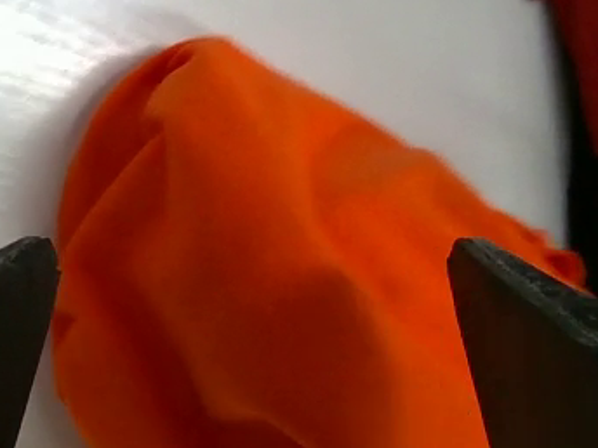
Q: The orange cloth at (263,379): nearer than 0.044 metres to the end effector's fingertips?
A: yes
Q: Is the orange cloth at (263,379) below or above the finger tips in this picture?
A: below
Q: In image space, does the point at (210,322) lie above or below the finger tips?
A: below
